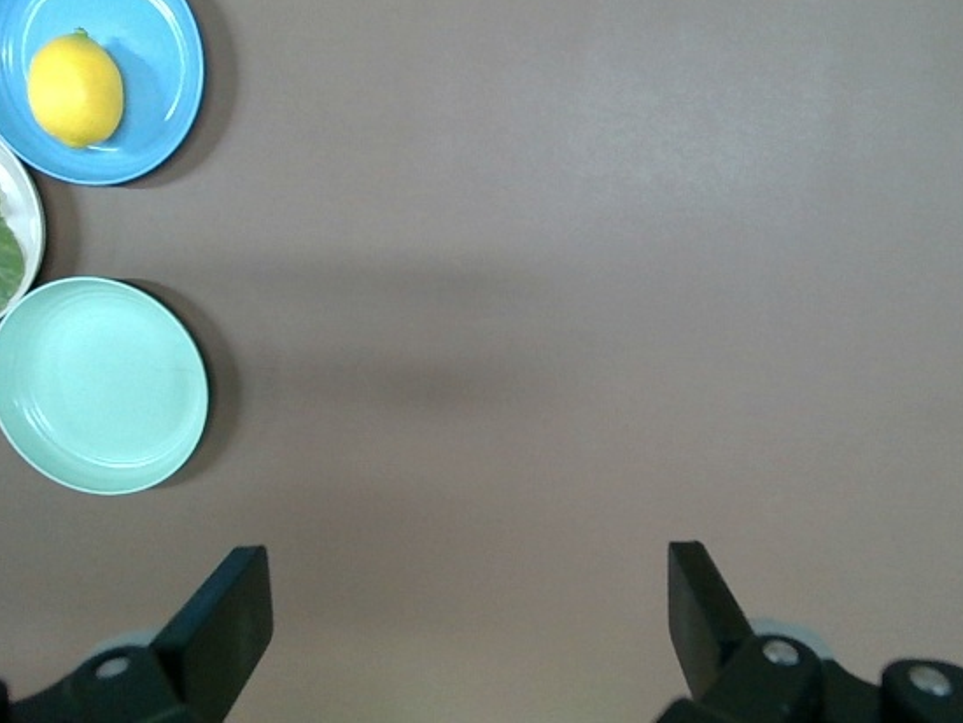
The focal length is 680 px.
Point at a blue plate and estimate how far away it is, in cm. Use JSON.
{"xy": [149, 49], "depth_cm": 55.9}
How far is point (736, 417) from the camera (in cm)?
59.1
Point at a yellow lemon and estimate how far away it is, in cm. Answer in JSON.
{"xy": [76, 91], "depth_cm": 51.4}
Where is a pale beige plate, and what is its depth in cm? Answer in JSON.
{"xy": [27, 214], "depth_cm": 58.1}
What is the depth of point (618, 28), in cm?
54.2
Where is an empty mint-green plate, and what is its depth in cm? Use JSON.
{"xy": [97, 387], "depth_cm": 61.2}
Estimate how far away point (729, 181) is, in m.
0.558
